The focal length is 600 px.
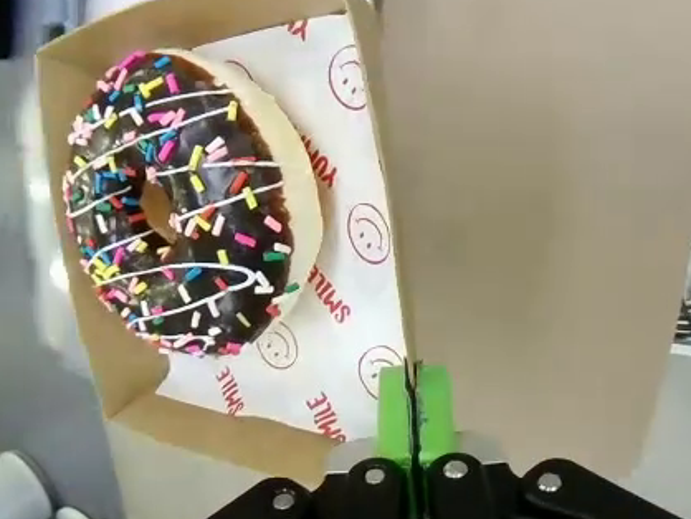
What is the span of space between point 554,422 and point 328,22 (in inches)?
16.30

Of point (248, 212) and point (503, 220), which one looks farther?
point (503, 220)

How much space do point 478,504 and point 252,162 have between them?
9.8 cm

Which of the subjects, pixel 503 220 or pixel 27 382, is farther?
pixel 27 382

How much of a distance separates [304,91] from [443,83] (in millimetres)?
291

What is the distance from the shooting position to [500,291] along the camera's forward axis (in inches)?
18.05

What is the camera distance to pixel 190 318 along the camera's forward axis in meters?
0.169

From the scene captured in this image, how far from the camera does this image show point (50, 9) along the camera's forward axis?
1.075 feet

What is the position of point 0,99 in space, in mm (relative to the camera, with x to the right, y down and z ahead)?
(-1370, -600, 2032)

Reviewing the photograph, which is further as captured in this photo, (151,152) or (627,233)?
(627,233)

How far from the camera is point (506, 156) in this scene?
427 mm

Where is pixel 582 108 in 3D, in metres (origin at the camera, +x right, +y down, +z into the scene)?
(0.169, -0.107, 0.394)

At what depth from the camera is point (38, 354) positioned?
2.295 meters

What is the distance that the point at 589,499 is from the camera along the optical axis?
0.296 ft

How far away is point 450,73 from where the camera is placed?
1.399ft

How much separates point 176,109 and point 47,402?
2.644 m

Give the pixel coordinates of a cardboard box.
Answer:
(343, 33)

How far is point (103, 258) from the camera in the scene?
0.596 feet
